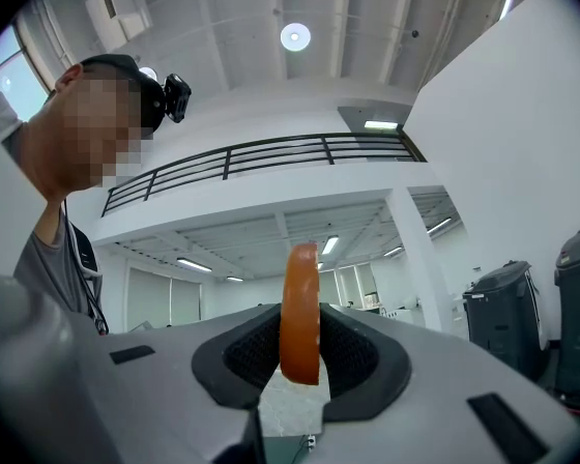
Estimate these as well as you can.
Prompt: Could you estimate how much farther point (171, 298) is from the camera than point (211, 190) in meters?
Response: 2.42

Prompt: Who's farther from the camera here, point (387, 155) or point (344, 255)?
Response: point (344, 255)

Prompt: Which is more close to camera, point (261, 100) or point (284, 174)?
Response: point (284, 174)

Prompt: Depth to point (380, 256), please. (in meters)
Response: 6.44

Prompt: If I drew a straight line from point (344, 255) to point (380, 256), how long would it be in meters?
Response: 2.53

